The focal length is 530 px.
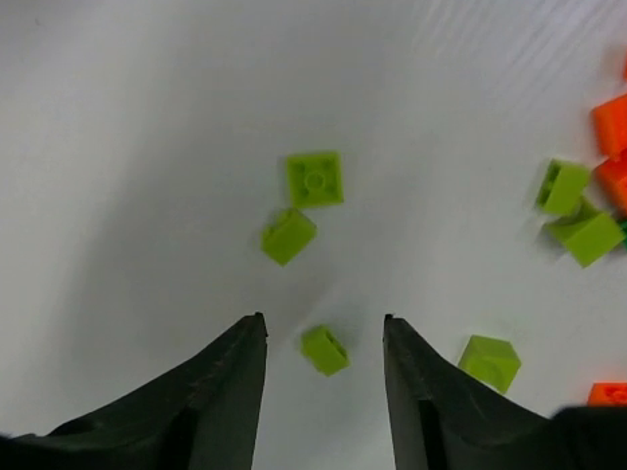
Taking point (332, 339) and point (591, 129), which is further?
point (332, 339)

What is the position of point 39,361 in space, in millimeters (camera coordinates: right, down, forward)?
(-97, 45, 189)

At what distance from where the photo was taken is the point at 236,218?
168mm

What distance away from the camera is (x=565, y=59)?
150 millimetres

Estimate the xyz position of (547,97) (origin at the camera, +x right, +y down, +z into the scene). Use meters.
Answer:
(0.070, -0.041, 0.154)

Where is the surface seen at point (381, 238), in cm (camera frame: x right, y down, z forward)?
(2.3, 0.1, 17.2)

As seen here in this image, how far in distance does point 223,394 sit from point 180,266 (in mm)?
84

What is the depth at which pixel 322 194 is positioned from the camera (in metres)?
0.162

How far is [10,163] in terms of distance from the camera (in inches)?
6.25

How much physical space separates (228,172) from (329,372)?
79mm

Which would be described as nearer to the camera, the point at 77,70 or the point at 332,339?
the point at 77,70

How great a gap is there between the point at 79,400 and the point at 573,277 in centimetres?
18.6

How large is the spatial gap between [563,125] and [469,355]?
86mm

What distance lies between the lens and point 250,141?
0.517ft

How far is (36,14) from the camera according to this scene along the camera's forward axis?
0.142m

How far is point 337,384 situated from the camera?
19.8 cm

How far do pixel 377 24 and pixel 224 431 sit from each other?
11.1cm

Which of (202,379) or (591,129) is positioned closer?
(202,379)

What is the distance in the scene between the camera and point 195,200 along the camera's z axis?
0.541ft

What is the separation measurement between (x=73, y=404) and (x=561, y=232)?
183 mm

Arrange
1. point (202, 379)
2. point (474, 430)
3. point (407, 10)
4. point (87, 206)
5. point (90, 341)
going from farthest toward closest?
point (90, 341)
point (87, 206)
point (407, 10)
point (202, 379)
point (474, 430)

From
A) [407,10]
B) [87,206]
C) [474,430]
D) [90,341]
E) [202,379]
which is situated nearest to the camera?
[474,430]

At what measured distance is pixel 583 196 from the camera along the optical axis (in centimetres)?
16.5
